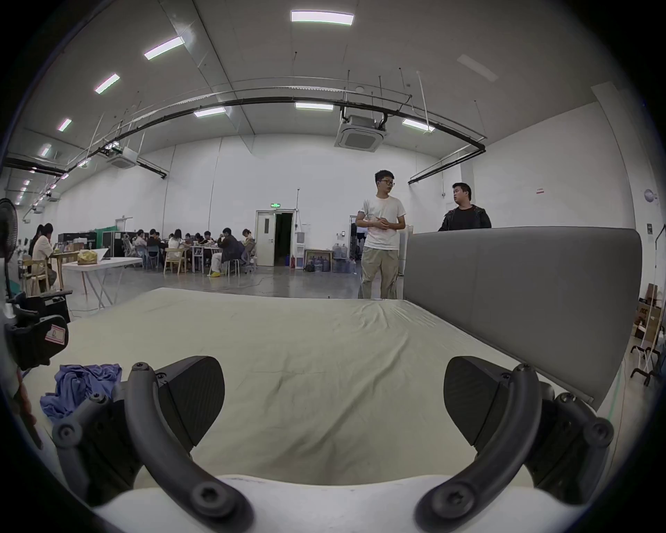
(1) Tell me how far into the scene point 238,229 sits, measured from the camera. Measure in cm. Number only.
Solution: 687.0
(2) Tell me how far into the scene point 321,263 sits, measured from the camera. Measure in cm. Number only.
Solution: 680.3
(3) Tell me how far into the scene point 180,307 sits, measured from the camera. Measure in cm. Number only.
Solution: 88.0
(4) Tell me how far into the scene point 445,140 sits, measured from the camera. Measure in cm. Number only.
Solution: 590.7
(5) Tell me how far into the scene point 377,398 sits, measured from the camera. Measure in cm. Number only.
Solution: 41.5
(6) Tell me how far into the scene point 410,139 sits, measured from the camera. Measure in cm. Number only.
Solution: 649.2
